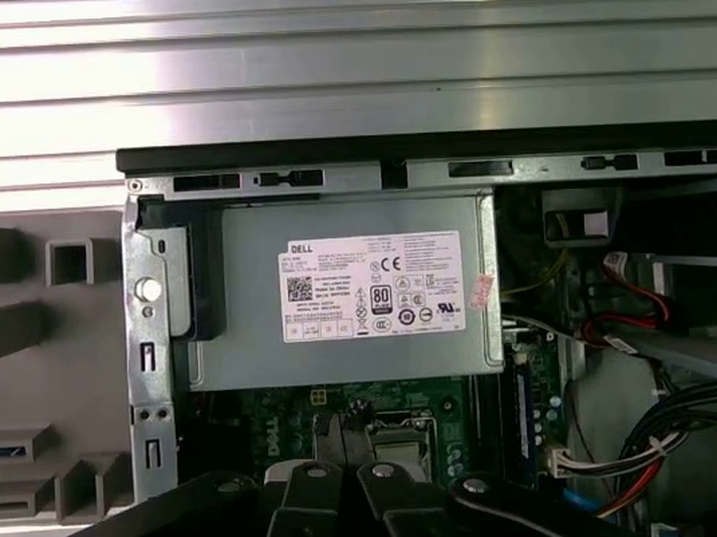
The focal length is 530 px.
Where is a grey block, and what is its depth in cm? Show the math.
Position in the image: (23, 498)
Edge pixels: (15, 481), (18, 517)
Apparent size = sqrt((18 - 15)**2 + (517 - 481)**2) = 36 px
Real size ~ 2.3 cm
Distance from the camera = focal length * real size / apparent size = 530 * 2.3 / 36 = 33.9 cm
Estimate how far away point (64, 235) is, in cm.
37.4
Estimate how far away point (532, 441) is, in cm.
34.3
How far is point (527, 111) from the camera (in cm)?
38.9
